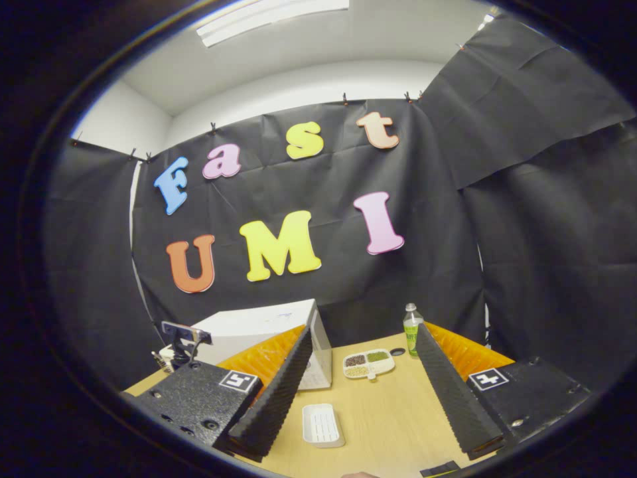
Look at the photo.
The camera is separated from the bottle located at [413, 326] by 509 mm.
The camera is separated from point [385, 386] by 418 mm.
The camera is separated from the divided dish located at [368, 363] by 560 mm.
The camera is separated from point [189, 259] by 951 mm.
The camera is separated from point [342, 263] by 921 mm.
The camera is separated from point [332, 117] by 1040 mm.
